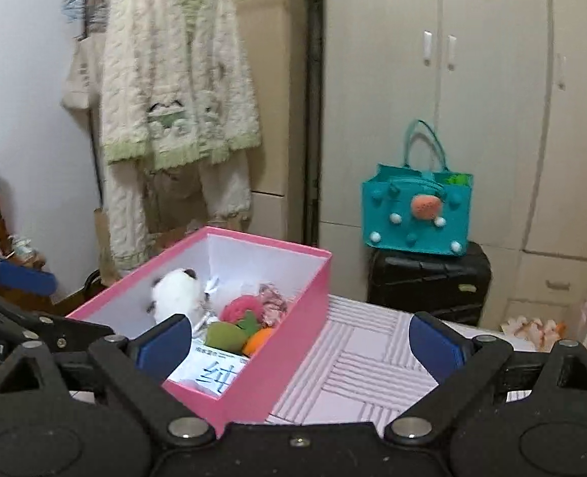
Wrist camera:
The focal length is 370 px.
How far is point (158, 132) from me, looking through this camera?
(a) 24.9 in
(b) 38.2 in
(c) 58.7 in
b
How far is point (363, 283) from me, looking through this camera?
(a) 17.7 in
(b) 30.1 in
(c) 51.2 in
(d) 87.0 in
c
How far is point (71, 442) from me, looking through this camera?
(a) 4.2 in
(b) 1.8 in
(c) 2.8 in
b
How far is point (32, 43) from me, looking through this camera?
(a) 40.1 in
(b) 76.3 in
a
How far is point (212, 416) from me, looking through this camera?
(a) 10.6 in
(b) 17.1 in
a
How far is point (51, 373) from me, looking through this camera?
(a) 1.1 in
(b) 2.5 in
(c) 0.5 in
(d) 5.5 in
b
